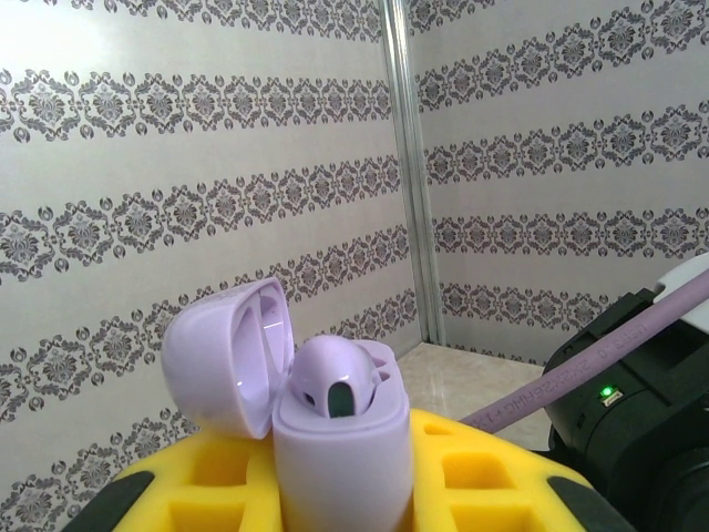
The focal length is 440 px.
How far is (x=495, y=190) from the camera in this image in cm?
75.5

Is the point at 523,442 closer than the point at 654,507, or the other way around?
the point at 654,507

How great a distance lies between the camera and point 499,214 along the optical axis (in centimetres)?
76.4

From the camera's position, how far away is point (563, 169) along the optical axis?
2.198ft

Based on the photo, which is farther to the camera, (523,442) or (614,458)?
(523,442)

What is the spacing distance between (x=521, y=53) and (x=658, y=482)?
68.7cm

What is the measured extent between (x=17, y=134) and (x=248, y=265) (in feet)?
0.985

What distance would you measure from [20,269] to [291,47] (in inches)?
18.69

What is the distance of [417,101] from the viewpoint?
32.04 inches

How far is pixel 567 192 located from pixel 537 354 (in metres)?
0.294

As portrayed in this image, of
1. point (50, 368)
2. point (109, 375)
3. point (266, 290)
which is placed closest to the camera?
point (266, 290)

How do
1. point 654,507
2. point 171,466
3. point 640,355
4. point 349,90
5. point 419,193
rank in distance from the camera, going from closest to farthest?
point 171,466
point 654,507
point 640,355
point 349,90
point 419,193

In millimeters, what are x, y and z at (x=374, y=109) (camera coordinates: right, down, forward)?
(51, -293, 794)

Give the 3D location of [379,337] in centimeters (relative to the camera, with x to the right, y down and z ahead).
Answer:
(6.2, 12.9, 83.2)

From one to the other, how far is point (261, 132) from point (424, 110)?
1.105ft

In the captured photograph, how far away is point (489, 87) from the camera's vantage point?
0.715 meters

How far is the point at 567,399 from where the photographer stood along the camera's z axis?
174mm

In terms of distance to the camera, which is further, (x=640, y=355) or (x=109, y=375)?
(x=109, y=375)

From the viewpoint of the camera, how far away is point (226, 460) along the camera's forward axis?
2.79 inches

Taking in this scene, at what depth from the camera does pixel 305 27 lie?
67.5 centimetres

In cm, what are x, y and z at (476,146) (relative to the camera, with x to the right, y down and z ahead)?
(22.7, -21.4, 75.8)

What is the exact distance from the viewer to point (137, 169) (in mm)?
513

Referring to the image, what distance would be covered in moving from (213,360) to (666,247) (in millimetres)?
716
